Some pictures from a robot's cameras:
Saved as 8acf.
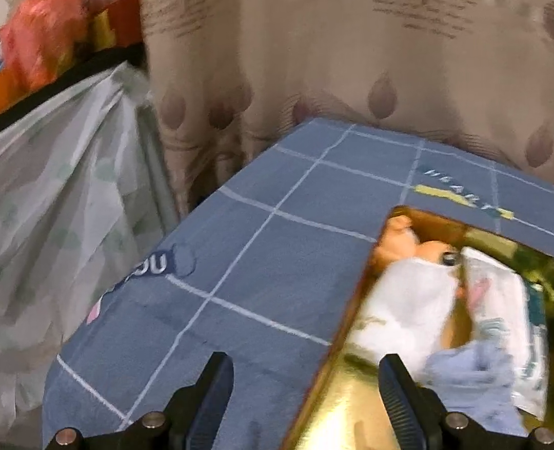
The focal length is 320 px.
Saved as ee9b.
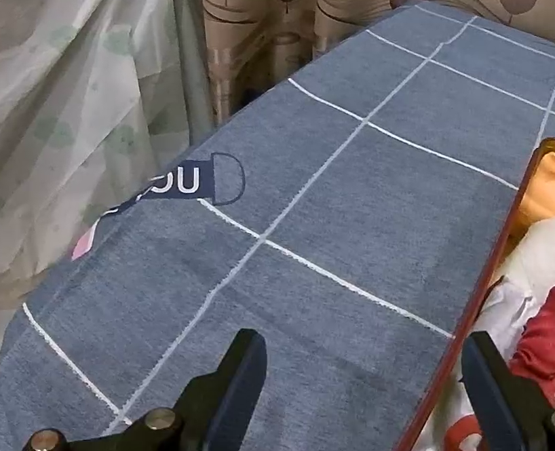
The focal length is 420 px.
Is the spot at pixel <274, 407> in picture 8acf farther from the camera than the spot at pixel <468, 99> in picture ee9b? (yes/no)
No.

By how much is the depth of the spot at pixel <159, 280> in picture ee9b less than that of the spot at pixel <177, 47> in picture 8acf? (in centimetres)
24.7cm.

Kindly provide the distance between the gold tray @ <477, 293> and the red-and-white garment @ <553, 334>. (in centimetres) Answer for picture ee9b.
Approx. 3.6cm.

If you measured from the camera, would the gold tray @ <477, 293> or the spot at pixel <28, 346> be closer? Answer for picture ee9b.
The gold tray @ <477, 293>.

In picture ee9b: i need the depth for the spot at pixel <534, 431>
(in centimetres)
Approx. 6.2cm.

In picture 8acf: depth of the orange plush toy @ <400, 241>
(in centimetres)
Approx. 23.3cm.

